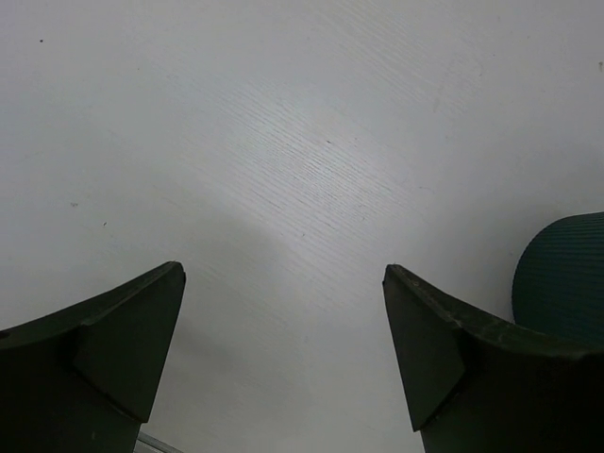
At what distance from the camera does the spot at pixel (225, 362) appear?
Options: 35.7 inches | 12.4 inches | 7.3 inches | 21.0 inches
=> 12.4 inches
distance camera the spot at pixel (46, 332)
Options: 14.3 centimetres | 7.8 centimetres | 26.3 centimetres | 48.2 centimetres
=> 7.8 centimetres
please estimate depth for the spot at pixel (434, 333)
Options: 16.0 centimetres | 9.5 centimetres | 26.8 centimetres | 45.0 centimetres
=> 9.5 centimetres
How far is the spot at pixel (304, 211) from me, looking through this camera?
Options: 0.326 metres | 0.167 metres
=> 0.326 metres
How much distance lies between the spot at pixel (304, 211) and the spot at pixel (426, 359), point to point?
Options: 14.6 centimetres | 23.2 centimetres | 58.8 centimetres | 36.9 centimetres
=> 23.2 centimetres
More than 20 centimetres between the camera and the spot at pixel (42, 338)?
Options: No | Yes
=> No
